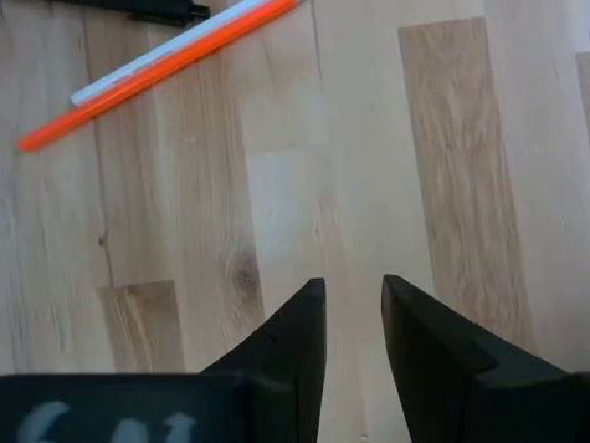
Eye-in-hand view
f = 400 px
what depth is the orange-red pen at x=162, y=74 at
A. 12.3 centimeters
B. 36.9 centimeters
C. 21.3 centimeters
C. 21.3 centimeters
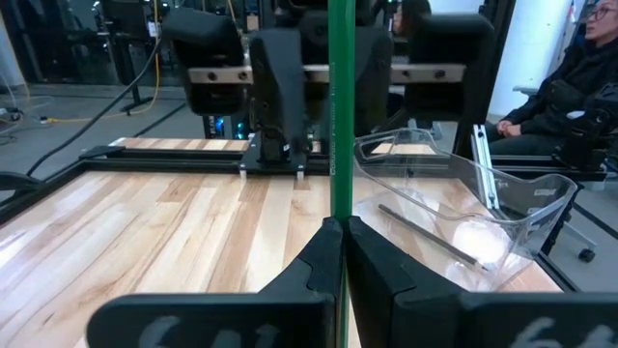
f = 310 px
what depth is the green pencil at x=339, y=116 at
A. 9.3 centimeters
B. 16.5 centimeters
A. 9.3 centimeters
